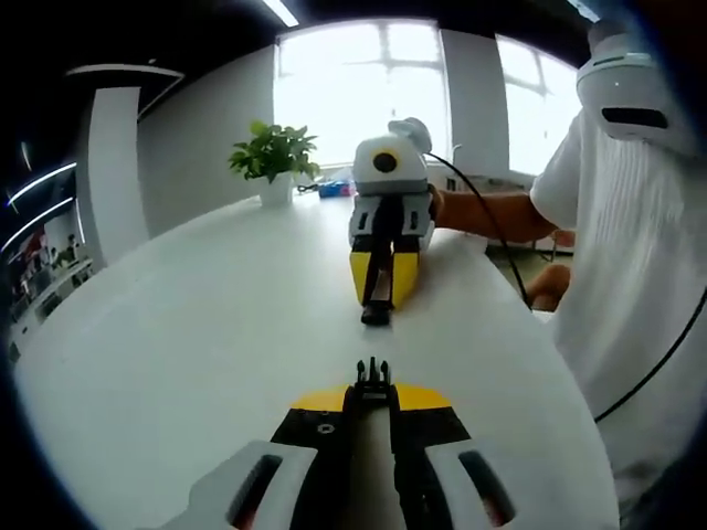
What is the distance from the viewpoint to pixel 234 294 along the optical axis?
0.24m

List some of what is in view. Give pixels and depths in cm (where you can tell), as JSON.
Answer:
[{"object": "white table", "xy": [199, 331], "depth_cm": 17.6}, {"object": "potted plant", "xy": [273, 158], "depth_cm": 70.5}, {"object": "white shirt", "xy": [630, 276]}, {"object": "buckle", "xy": [371, 378], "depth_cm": 13.2}]

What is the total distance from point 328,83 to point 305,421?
8.183 ft

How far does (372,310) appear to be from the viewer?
0.594ft

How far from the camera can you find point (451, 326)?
174 mm

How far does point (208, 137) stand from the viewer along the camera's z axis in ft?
5.57

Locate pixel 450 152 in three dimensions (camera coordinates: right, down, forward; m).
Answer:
(0.772, -1.126, 1.802)

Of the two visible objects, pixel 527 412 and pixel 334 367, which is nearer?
pixel 527 412

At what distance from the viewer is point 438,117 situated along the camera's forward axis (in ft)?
5.69

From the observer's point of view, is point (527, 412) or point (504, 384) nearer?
point (527, 412)

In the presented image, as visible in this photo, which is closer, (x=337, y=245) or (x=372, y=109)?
(x=337, y=245)

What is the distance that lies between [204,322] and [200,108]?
277.1cm

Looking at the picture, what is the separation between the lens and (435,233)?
38.8 centimetres

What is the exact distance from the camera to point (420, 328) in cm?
17.5

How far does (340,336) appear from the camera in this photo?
0.565ft

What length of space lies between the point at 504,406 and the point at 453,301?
0.11m

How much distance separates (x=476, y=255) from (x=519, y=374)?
20.3 centimetres

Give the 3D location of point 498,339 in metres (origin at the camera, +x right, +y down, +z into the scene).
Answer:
(0.101, 0.047, 0.152)
